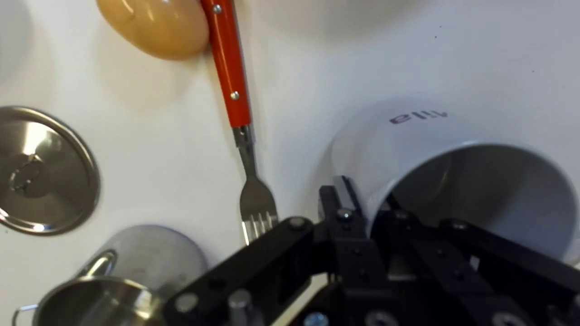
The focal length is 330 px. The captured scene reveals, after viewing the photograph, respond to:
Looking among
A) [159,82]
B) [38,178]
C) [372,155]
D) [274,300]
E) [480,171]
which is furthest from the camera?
[38,178]

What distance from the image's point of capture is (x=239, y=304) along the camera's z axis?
0.284 ft

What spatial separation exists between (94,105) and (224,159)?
0.095 m

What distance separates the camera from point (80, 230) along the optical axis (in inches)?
10.15

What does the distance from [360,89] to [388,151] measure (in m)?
0.082

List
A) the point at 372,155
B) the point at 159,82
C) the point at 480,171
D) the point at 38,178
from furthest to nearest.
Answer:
the point at 38,178, the point at 159,82, the point at 480,171, the point at 372,155

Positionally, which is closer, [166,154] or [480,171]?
[480,171]

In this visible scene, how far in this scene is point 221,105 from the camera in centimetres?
22.4

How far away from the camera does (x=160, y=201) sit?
24.8 cm

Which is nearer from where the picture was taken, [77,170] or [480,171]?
[480,171]

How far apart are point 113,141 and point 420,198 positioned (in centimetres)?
21.7

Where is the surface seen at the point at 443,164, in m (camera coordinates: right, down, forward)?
(0.100, 0.000, 0.219)

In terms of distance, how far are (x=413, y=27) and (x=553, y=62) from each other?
0.300 ft

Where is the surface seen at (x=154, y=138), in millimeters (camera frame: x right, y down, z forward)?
(-95, -18, 233)

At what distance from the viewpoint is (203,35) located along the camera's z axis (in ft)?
0.624

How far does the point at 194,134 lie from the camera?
231 mm

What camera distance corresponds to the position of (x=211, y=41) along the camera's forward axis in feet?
0.664

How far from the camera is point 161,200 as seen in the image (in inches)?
9.76

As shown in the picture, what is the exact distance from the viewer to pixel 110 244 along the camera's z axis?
23.4 cm

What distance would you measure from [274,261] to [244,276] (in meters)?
0.011

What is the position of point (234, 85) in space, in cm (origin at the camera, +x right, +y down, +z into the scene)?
(-3.5, -4.9, 20.7)

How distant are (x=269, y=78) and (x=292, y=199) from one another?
0.088 metres
